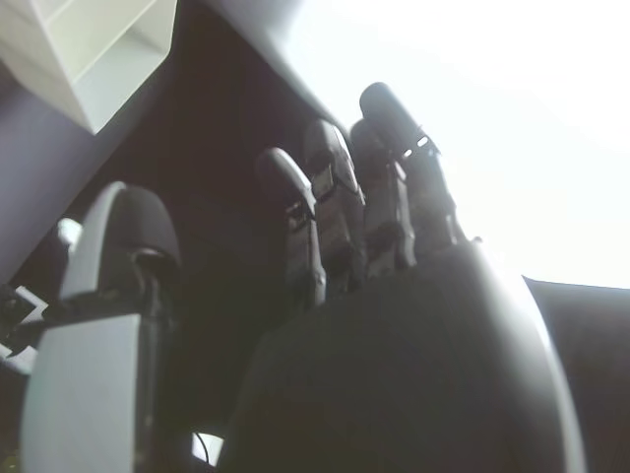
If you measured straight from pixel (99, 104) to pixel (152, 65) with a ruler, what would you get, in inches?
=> 3.2 in
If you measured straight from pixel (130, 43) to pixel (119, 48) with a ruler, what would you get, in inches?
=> 0.5 in
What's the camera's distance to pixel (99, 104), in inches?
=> 13.4 in
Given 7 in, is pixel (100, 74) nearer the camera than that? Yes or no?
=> no
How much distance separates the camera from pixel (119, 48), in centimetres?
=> 35.8 cm
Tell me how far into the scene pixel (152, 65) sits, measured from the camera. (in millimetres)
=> 379 mm
